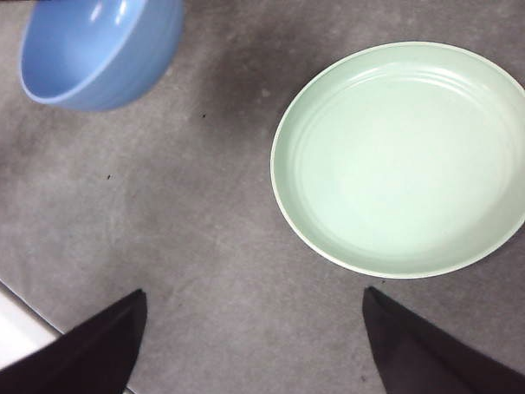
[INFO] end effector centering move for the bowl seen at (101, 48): left 5 in, up 3 in
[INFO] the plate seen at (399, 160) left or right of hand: right
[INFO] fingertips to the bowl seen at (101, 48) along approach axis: 9 in
